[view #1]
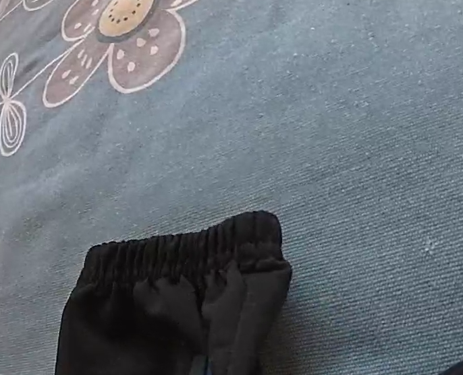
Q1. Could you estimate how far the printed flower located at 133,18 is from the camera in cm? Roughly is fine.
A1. ~34 centimetres

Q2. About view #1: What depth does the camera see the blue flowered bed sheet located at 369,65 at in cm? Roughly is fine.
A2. ~21 centimetres

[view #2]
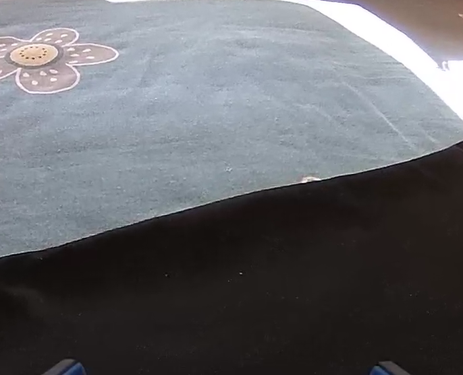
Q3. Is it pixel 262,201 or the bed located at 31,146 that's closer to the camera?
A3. pixel 262,201

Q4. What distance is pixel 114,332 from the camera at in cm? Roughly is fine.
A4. ~24 centimetres

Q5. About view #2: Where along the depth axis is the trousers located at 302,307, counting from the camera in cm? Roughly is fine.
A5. ~27 centimetres

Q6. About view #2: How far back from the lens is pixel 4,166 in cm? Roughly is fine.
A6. ~35 centimetres

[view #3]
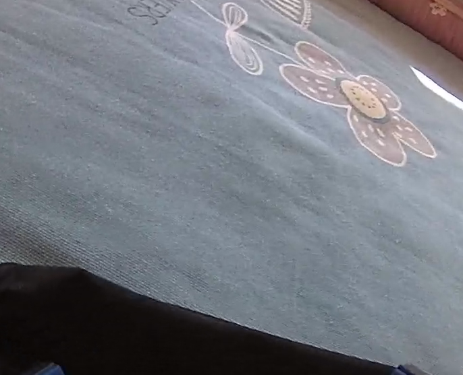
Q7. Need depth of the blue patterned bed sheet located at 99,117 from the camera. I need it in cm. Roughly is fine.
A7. ~29 centimetres

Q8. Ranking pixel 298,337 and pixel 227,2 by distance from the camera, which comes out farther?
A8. pixel 227,2

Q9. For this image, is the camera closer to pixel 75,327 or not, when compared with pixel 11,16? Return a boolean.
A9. true

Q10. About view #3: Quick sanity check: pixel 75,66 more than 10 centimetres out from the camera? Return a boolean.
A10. true

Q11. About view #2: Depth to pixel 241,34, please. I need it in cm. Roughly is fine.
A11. ~59 centimetres

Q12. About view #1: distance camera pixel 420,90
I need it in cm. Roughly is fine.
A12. ~20 centimetres

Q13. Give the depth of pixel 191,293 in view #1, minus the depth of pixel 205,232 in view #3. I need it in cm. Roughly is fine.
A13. -8 centimetres

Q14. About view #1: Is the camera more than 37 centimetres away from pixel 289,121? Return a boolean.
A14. false

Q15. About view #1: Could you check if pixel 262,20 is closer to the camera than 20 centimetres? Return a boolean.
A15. false

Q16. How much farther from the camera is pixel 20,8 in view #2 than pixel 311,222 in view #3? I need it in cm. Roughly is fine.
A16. 31 centimetres

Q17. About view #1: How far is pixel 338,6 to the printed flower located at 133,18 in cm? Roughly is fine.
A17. ~16 centimetres

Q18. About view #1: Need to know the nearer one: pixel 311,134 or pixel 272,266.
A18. pixel 272,266

